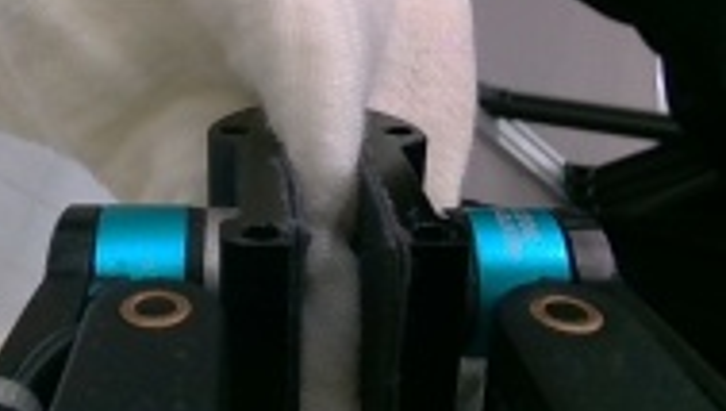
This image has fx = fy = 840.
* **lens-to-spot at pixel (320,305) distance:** 9 cm.
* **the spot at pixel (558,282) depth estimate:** 8 cm.
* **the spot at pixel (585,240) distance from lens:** 8 cm.
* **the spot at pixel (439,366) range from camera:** 8 cm.
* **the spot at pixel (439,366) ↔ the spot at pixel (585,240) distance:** 2 cm.
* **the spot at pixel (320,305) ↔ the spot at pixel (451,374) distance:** 2 cm.
